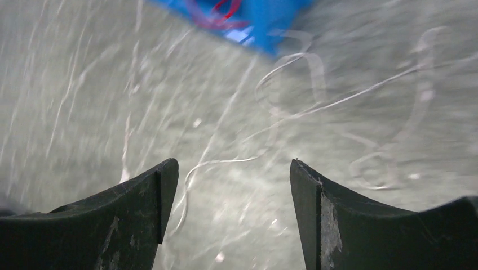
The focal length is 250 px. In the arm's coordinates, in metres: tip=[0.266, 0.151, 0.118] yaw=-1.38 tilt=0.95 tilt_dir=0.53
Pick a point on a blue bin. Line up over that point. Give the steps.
Blue bin: at (269, 15)
Going straight down, the gripper lands at: (284, 152)
Offset right in the picture ≈ 0.008 m (measured parallel to the ground, though from here the point appears left of the landing spot)
Offset up in the picture ≈ 0.109 m
Picture right, in the arm's axes = (cos(yaw), sin(yaw)) = (cos(-1.38), sin(-1.38)) = (0.190, -0.982)
Picture up, in the arm's axes = (-sin(yaw), cos(yaw)) = (0.982, 0.190)
Move = offset right × picture right + offset up × picture up = 0.008 × (0.190, -0.982) + 0.109 × (0.982, 0.190) = (0.109, 0.013) m
New position = tip + move = (0.266, 0.151) + (0.109, 0.013) = (0.375, 0.164) m
Distance to move = √(0.109² + 0.013²) = 0.110 m
Lined up before the move (within 0.02 m)? 0.110 ≥ 0.02, so no
